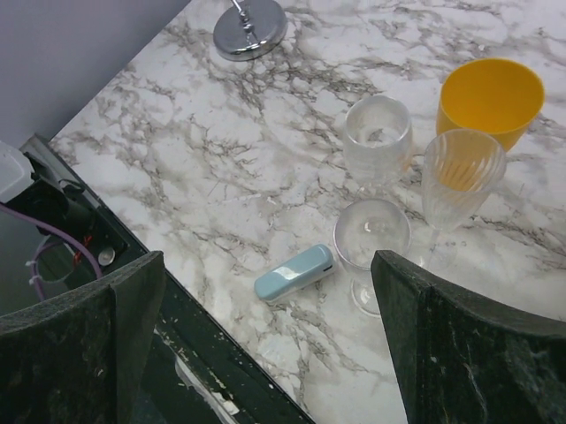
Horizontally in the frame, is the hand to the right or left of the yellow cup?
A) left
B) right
A
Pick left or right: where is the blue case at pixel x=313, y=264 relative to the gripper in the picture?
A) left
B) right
B
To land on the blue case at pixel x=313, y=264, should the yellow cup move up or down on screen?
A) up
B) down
B
